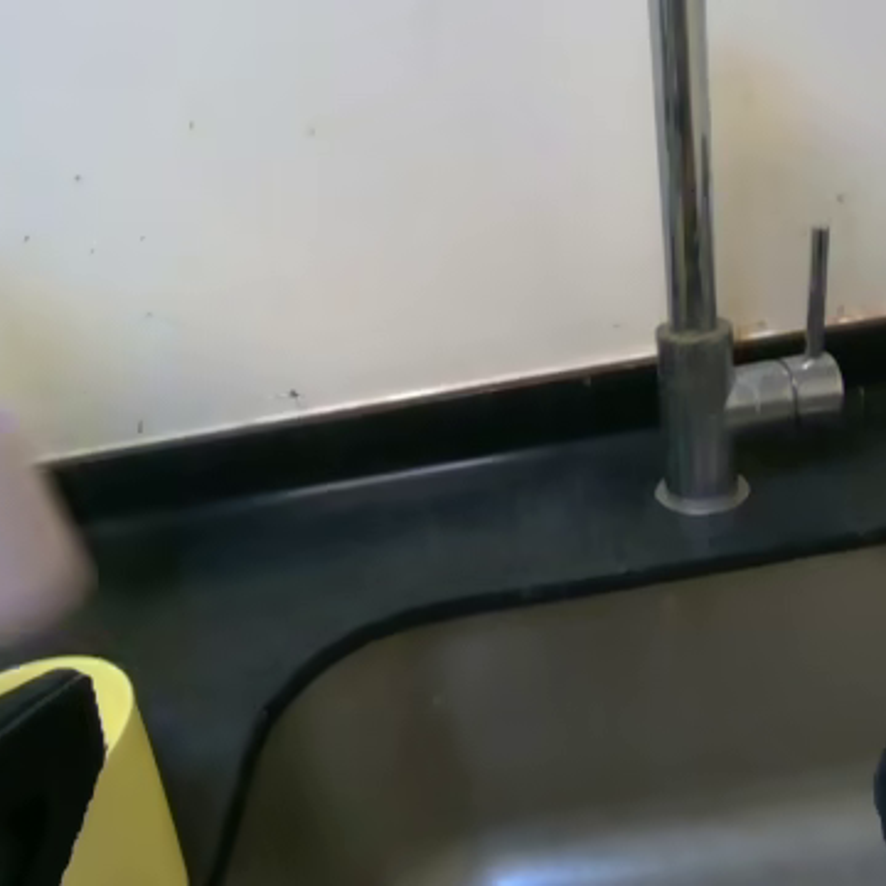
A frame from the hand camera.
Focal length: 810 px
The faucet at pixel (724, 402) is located 13.4 in from the end effector's fingertips.
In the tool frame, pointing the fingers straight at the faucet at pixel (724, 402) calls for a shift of 4.5 in right and 3.8 in down.
